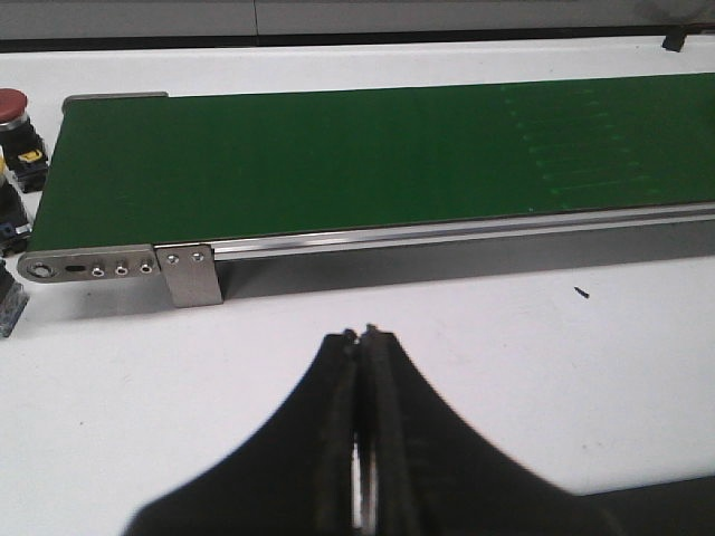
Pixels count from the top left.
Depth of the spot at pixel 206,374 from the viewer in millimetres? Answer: approximately 377 millimeters
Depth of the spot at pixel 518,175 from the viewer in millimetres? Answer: approximately 411 millimeters
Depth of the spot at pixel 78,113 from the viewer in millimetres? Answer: approximately 424 millimeters
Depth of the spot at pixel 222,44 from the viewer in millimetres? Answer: approximately 619 millimeters
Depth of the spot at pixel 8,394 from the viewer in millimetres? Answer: approximately 358 millimeters
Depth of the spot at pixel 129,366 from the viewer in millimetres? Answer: approximately 376 millimeters
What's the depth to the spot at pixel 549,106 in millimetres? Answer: approximately 469 millimeters
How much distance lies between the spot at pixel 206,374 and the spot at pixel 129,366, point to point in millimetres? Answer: approximately 52 millimeters
